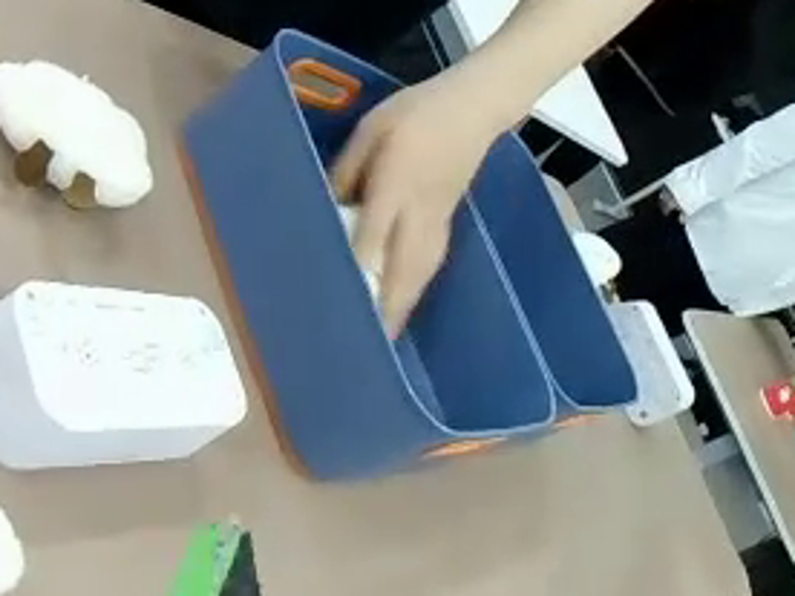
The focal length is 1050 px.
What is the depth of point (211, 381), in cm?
48.3
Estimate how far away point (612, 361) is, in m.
0.92
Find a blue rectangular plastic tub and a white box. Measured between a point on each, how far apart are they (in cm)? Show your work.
Blue rectangular plastic tub: pixel (367, 404), depth ≈ 55.6 cm
White box: pixel (84, 375), depth ≈ 40.7 cm
Offset across the image ≈ 10.0 cm
Depth offset = 55.6 − 40.7 = 14.9 cm
Total distance = √(offset across the image² + depth offset²) = √(10.0² + 14.9²) = 17.9 cm
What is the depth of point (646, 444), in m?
1.14
